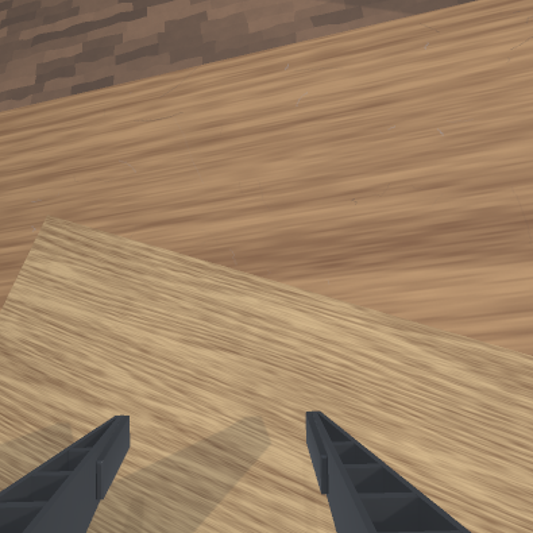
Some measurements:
[request] Distance the end effector must still advance to draw level with the point at (393, 209)?
[reply] 3.8 centimeters.
[request] If I want the fingers aimed exactly at the point at (153, 173), how do I shift them without going forward?
[reply] 4.0 centimeters to the left, then 10.2 centimeters up.
[request] How far ahead of the fingertips is the point at (153, 173), measured along the gripper's pointing direction?
[reply] 7.5 centimeters.
[request] Horizontal and vertical move so the jaws point at the point at (393, 209)?
[reply] 7.9 centimeters to the right, then 8.1 centimeters up.
